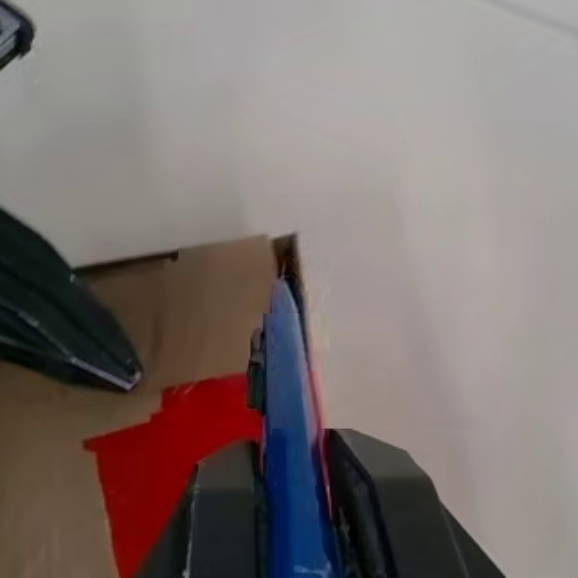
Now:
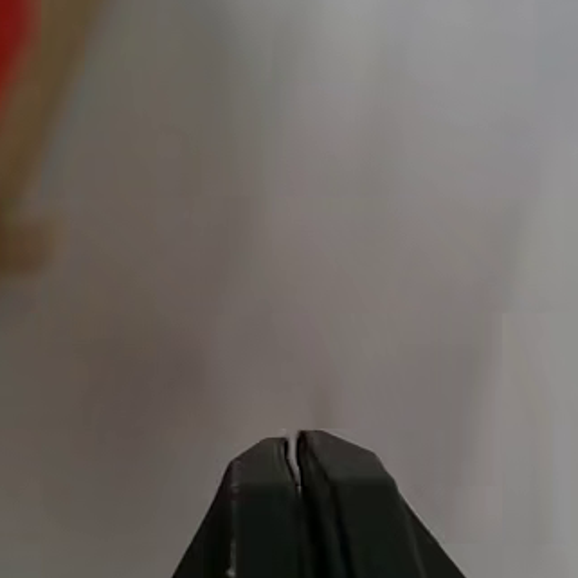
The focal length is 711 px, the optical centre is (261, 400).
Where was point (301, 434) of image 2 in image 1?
on the gripper
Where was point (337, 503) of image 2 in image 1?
on the gripper
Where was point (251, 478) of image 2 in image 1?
on the gripper
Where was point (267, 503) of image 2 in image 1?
on the gripper
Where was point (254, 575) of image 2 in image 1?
on the gripper
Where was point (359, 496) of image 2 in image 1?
on the gripper
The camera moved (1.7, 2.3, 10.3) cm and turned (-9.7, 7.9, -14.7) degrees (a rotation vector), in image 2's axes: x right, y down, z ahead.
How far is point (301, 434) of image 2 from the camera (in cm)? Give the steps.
Same point in image 1: it moves with the camera, so can't triangulate
Depth by eye ≈ 9.0 cm
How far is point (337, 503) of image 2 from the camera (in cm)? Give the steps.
Same point in image 1: it moves with the camera, so can't triangulate
Depth by eye ≈ 7.0 cm
